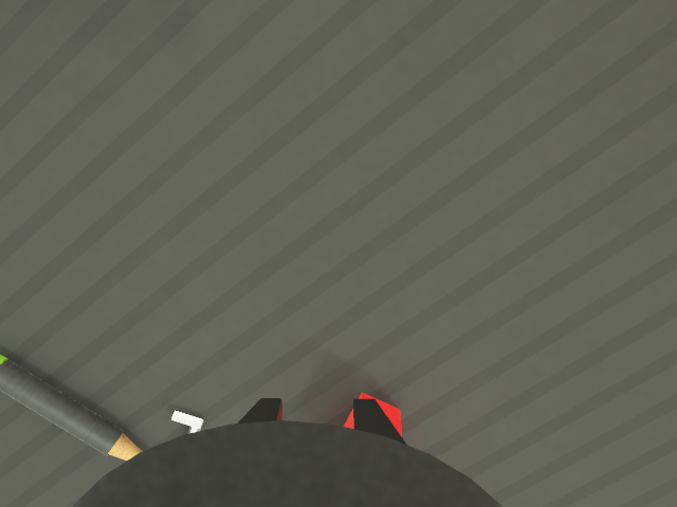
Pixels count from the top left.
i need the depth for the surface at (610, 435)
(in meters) Its depth is about 0.279 m.
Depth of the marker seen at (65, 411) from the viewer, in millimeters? 284 mm, roughly.
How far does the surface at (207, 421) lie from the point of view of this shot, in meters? The camera is 0.295 m from the surface at (207, 421).
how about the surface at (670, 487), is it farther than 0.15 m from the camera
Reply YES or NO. YES
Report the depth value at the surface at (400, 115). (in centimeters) About 23.9 cm from the camera.
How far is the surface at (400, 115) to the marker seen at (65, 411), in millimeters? I get 246 mm.
